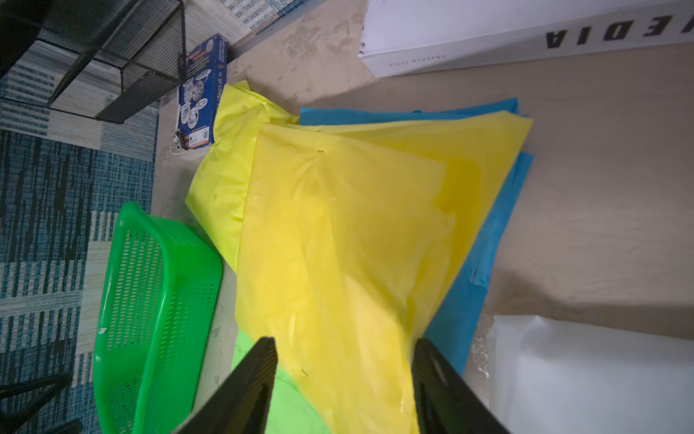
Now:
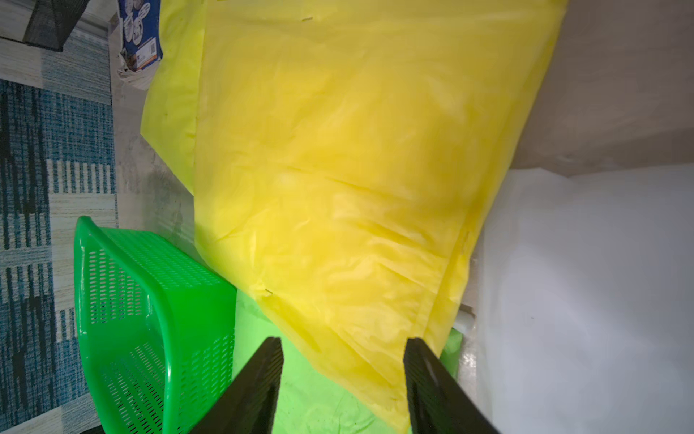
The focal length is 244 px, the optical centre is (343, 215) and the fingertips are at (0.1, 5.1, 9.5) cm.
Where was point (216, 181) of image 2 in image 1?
[260, 266]
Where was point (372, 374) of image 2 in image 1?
out of view
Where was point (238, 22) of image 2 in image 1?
[278, 143]
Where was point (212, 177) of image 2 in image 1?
[257, 262]
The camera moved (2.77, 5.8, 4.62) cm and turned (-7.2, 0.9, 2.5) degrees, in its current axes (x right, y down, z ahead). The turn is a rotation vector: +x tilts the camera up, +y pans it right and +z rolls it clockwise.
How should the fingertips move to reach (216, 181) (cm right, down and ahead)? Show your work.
In image 1: (260, 266)
Lens distortion: small, but non-square pixels can throw off triangulation
Estimated depth ~ 25.1 cm
Right of the camera ~ -13.1 cm
Down from the camera ~ -3.2 cm
From the fingertips = (right, down, depth) - fingertips = (-13.1, -3.2, 25.1) - (0.1, 5.1, 9.5) = (-13.2, -8.3, 15.6) cm
Between the fingers? no
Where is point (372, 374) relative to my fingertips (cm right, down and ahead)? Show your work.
In image 1: out of view, so can't triangulate
Estimated depth ~ 15.1 cm
Right of the camera ~ 1.8 cm
Down from the camera ~ 9.2 cm
From the fingertips = (right, down, depth) - fingertips = (1.8, 9.2, 15.1) - (0.1, 5.1, 9.5) = (1.7, 4.1, 5.6) cm
Between the fingers? no
